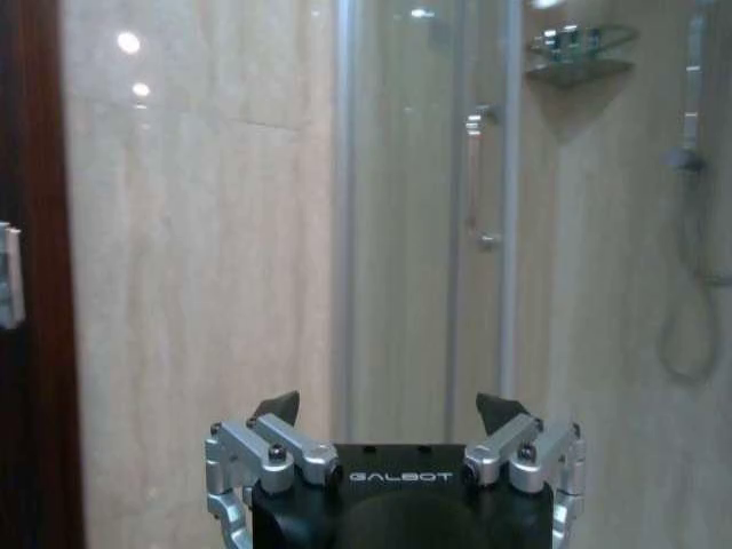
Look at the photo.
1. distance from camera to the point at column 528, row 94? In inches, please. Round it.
I'd estimate 44 in.
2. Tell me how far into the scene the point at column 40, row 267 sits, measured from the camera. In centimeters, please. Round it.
Around 58 cm.
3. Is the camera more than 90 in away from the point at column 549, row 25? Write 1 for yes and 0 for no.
0
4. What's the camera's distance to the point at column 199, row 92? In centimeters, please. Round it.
It's about 68 cm away.
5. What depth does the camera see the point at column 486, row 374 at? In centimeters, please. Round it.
Roughly 50 cm.
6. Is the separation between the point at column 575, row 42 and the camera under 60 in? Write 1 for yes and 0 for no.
1
